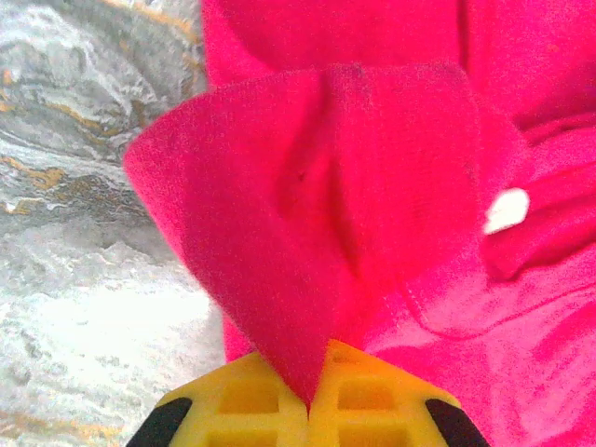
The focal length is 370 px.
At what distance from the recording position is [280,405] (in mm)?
62

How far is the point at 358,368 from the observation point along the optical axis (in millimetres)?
74

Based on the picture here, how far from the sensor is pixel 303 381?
0.069 metres

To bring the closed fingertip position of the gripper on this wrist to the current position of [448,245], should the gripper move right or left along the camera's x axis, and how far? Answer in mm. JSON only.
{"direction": "right", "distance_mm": 47}

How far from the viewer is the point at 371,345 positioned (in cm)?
13.4

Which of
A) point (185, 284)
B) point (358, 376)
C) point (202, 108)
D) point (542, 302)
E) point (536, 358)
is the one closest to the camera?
point (358, 376)

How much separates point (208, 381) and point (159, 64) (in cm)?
7.9

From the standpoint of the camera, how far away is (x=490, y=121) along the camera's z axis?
114mm

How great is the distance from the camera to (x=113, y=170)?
10.0 centimetres

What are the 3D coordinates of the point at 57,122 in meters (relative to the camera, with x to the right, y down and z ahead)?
(-0.062, -0.026, 0.091)

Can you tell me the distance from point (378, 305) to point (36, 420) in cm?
11.7

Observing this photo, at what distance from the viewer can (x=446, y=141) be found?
10.7 centimetres

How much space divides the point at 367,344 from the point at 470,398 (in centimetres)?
7.1

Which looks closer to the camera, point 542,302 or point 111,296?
point 111,296

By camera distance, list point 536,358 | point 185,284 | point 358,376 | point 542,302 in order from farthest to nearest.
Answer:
1. point 536,358
2. point 542,302
3. point 185,284
4. point 358,376

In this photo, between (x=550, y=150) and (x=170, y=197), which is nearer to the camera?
(x=170, y=197)

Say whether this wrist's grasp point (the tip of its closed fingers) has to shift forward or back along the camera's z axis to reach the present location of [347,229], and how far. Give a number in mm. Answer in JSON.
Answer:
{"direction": "forward", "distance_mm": 21}

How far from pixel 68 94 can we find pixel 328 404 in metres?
0.094

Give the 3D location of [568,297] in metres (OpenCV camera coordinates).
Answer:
(0.115, 0.032, 0.156)

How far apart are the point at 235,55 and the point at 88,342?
97mm

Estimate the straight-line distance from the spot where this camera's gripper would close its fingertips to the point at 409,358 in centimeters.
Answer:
7.3

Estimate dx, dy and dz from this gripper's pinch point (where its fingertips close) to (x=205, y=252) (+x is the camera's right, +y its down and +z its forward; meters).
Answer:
(-0.027, -0.027, 0.004)

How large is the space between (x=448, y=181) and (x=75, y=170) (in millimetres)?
106

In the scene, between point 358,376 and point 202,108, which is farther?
point 202,108

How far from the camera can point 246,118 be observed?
3.81 inches

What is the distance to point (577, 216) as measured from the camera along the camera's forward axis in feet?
0.456

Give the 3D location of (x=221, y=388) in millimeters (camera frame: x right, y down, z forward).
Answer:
(-15, 30, 67)
